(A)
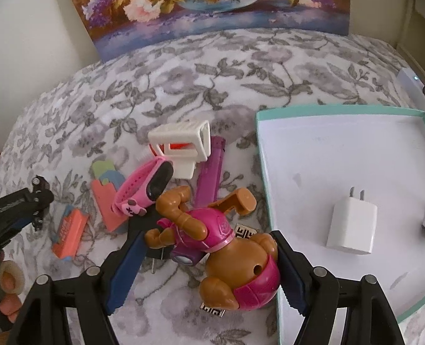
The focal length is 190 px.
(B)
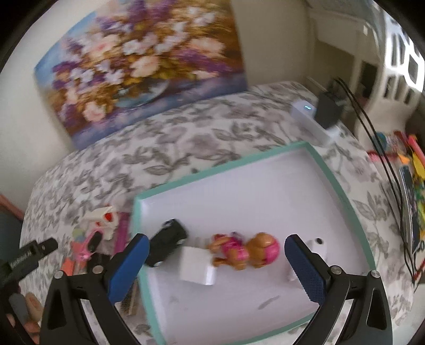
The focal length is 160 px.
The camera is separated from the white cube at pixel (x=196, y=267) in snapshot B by 6.6 inches.
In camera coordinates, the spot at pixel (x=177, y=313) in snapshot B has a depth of 6.4 inches.
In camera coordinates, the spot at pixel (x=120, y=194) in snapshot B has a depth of 11.0 inches.
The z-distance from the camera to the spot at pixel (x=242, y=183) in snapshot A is 7.3 inches.
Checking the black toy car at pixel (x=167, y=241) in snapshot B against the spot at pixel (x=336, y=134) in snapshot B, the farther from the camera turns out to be the spot at pixel (x=336, y=134) in snapshot B.
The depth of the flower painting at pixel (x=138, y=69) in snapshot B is 11.7 inches.
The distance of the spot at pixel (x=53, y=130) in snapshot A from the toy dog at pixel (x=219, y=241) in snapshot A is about 16.5 inches.
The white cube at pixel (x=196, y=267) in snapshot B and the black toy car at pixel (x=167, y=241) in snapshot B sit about 2.0 inches from each other.
